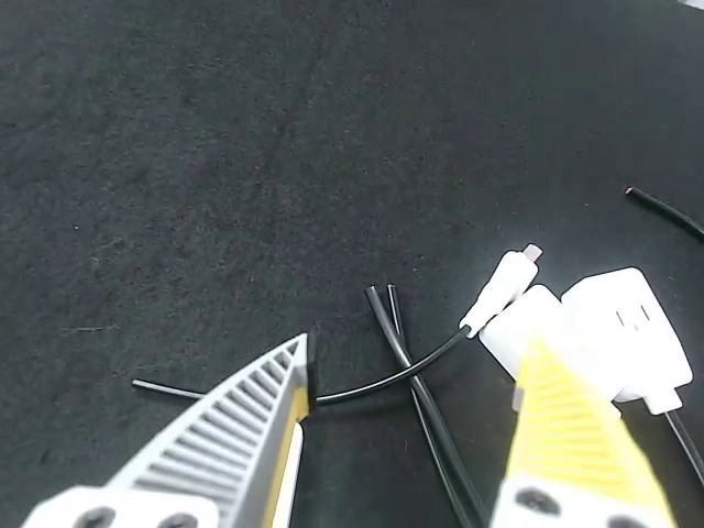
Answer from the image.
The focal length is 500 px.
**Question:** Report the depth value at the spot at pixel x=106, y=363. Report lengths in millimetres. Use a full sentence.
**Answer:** Seen from the camera, the spot at pixel x=106, y=363 lies at a depth of 182 millimetres.

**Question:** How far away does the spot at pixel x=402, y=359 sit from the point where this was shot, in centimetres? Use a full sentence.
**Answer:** The camera is separated from the spot at pixel x=402, y=359 by 19.2 centimetres.

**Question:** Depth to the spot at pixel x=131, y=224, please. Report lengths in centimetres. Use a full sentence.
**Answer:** Along the camera's viewing axis, the spot at pixel x=131, y=224 is 21.0 centimetres out.

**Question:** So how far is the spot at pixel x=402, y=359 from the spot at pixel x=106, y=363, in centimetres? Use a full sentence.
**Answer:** A straight line from the spot at pixel x=402, y=359 to the spot at pixel x=106, y=363 would be 10.9 centimetres long.

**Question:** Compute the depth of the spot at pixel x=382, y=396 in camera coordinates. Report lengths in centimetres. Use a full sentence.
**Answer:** The z-distance from the camera to the spot at pixel x=382, y=396 is 18.9 centimetres.

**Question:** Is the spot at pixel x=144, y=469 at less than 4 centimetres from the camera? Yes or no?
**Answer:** no

